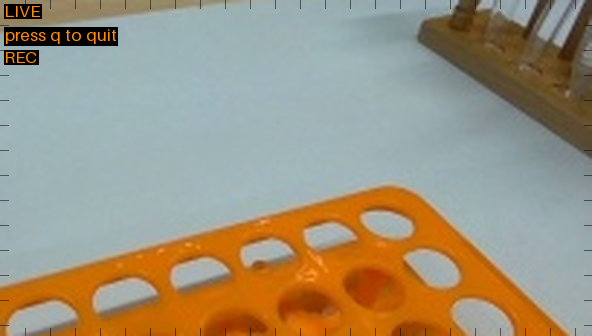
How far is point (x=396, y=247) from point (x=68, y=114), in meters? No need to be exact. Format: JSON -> {"estimate_m": 0.19}
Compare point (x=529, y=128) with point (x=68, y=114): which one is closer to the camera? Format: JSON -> {"estimate": "point (x=68, y=114)"}
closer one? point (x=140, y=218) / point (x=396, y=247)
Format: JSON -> {"estimate": "point (x=396, y=247)"}
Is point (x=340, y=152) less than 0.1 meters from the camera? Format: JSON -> {"estimate": false}
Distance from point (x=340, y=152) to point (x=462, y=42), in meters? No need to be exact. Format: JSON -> {"estimate_m": 0.14}
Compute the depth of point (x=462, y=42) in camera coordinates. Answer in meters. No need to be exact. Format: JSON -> {"estimate_m": 0.41}
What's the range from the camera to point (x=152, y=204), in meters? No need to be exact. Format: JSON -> {"estimate_m": 0.27}
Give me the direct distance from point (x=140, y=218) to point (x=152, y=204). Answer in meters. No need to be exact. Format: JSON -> {"estimate_m": 0.01}
